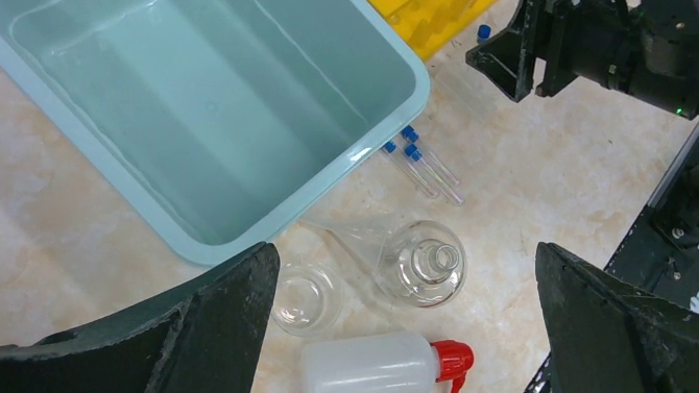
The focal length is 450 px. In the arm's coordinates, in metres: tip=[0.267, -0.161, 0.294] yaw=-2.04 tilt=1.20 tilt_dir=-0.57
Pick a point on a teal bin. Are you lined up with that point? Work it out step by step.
Teal bin: pixel (211, 63)
Where the gripper would land if lowered straight down: (323, 310)
Error right in the image ≈ -0.122 m
Error up in the image ≈ 0.228 m
Image right, in the arm's axes = (cos(yaw), sin(yaw)) = (cos(-2.04), sin(-2.04)) = (-0.452, -0.892)
Image up, in the arm's axes = (-sin(yaw), cos(yaw)) = (0.892, -0.452)
Move = error right · image right + error up · image up = -0.122 · (-0.452, -0.892) + 0.228 · (0.892, -0.452) = (0.259, 0.006) m
New position = tip + move = (0.267, -0.161) + (0.259, 0.006) = (0.526, -0.155) m
Length of the move = √(0.259² + 0.006²) = 0.259 m
Lined up (within 0.02 m)? 0.259 ≥ 0.02, so no
